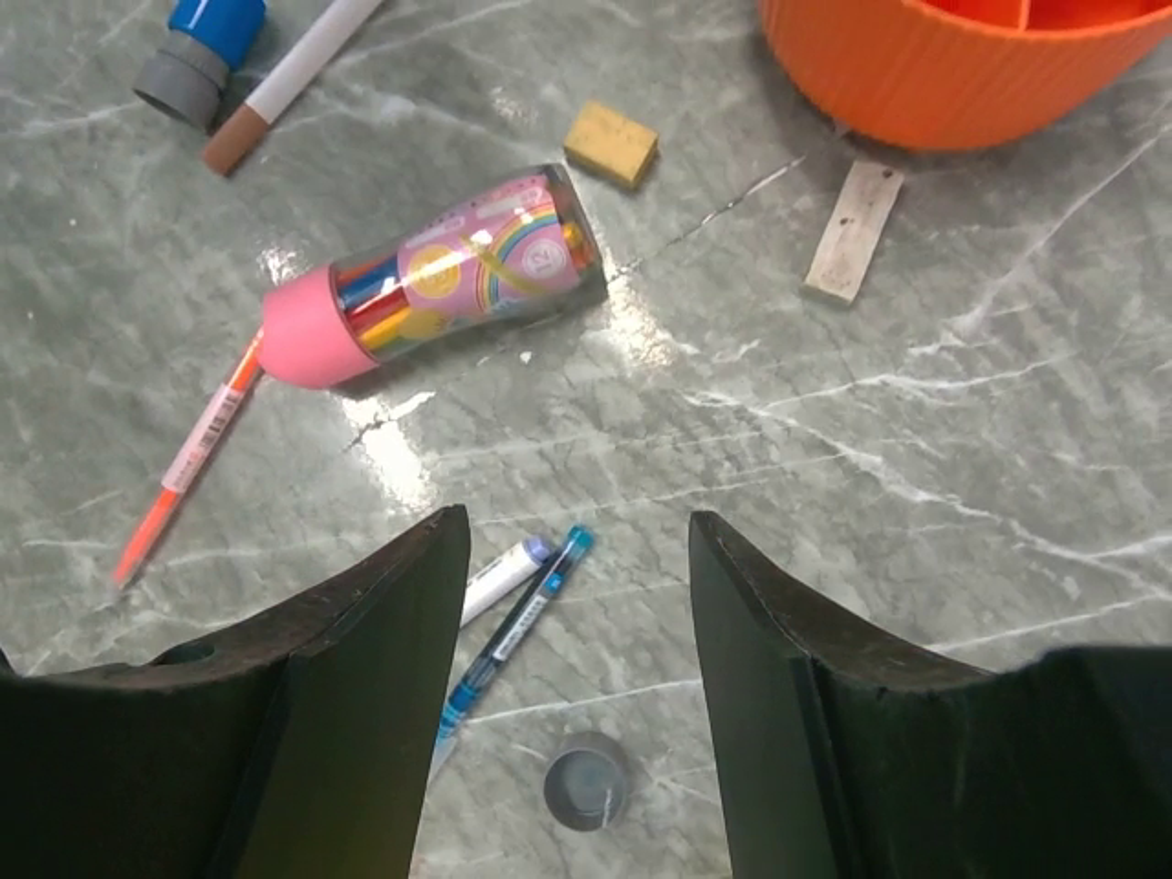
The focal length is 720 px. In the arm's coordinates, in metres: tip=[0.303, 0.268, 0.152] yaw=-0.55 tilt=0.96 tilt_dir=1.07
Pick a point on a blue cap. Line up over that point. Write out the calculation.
Blue cap: at (226, 26)
Where the gripper would land: (614, 510)
Gap right in the image: about -0.156 m
Gap up in the image: about 0.194 m
Image right, in the arm's axes = (cos(yaw), sin(yaw)) = (cos(-0.55), sin(-0.55)) = (0.853, -0.523)
Image up, in the arm's axes = (-sin(yaw), cos(yaw)) = (0.523, 0.853)
Move = gap right * image right + gap up * image up = -0.156 * (0.853, -0.523) + 0.194 * (0.523, 0.853) = (-0.032, 0.247) m
Goal = tip + move = (0.303, 0.268) + (-0.032, 0.247) = (0.271, 0.515) m
Length of the move = sqrt((-0.032)^2 + 0.247^2) = 0.249 m
Lined up to begin with (within 0.02 m)? 0.249 >= 0.02, so no
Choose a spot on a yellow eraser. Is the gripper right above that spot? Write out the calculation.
Yellow eraser: at (608, 145)
Where the gripper would land: (614, 510)
Gap right in the image: about -0.001 m
Gap up in the image: about 0.144 m
Image right, in the arm's axes = (cos(yaw), sin(yaw)) = (cos(-0.55), sin(-0.55)) = (0.853, -0.523)
Image up, in the arm's axes = (-sin(yaw), cos(yaw)) = (0.523, 0.853)
Move = gap right * image right + gap up * image up = -0.001 * (0.853, -0.523) + 0.144 * (0.523, 0.853) = (0.074, 0.123) m
Goal = tip + move = (0.303, 0.268) + (0.074, 0.123) = (0.377, 0.391) m
Length of the move = sqrt(0.074^2 + 0.123^2) = 0.144 m
Lined up (within 0.02 m)? 0.144 >= 0.02, so no
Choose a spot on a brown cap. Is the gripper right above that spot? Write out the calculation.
Brown cap: at (246, 127)
Where the gripper would land: (614, 510)
Gap right in the image: about -0.153 m
Gap up in the image: about 0.158 m
Image right, in the arm's axes = (cos(yaw), sin(yaw)) = (cos(-0.55), sin(-0.55)) = (0.853, -0.523)
Image up, in the arm's axes = (-sin(yaw), cos(yaw)) = (0.523, 0.853)
Move = gap right * image right + gap up * image up = -0.153 * (0.853, -0.523) + 0.158 * (0.523, 0.853) = (-0.048, 0.215) m
Goal = tip + move = (0.303, 0.268) + (-0.048, 0.215) = (0.255, 0.483) m
Length of the move = sqrt((-0.048)^2 + 0.215^2) = 0.220 m
Lined up (within 0.02 m)? 0.220 >= 0.02, so no
